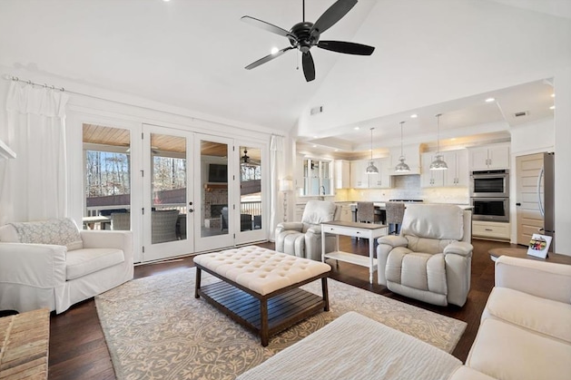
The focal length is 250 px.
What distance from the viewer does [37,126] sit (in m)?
3.19

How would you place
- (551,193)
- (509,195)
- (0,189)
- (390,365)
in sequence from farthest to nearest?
1. (509,195)
2. (551,193)
3. (0,189)
4. (390,365)

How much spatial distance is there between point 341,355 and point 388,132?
650 cm

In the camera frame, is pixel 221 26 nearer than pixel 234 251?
No

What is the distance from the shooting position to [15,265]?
241cm

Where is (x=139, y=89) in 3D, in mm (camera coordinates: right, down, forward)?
(-2302, -1584, 3957)

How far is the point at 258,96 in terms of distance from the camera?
4946 mm

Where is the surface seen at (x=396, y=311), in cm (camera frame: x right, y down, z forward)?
(110, 121, 250)

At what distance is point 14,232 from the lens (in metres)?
2.70

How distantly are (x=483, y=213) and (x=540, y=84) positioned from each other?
373 centimetres

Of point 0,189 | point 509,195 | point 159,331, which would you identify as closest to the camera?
point 159,331

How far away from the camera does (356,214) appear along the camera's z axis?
20.1 feet

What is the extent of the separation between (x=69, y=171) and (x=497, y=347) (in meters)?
4.73

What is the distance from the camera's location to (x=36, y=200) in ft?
10.3

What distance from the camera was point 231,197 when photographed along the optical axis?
209 inches

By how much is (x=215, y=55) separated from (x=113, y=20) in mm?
1312

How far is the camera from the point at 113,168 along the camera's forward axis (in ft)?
13.0

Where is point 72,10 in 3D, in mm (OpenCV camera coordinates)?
(-2392, -2013, 2819)

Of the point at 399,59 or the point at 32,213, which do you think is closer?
the point at 32,213

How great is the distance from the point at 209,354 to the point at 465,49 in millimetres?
4606

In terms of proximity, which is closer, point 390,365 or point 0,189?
point 390,365

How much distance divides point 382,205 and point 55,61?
240 inches

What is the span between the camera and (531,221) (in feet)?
16.7
